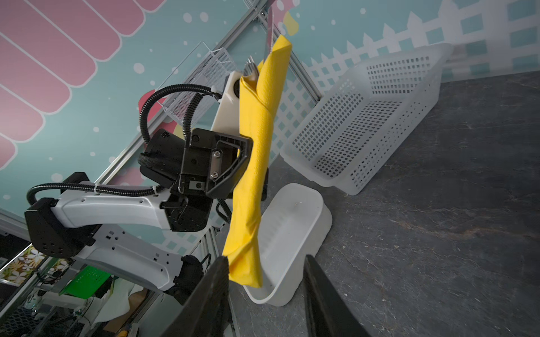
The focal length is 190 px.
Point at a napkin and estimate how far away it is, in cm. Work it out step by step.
Position in the image: (257, 152)
Edges: (237, 282), (265, 60)
Size in pixels = √((265 − 237)² + (282 − 60)²) = 224 px
Actual size ≈ 16.1 cm
Depth = focal length × actual size / size in pixels = 190 × 16.1 / 224 = 13.7 cm
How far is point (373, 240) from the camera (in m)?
0.34
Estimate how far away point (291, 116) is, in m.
0.87
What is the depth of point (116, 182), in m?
0.65
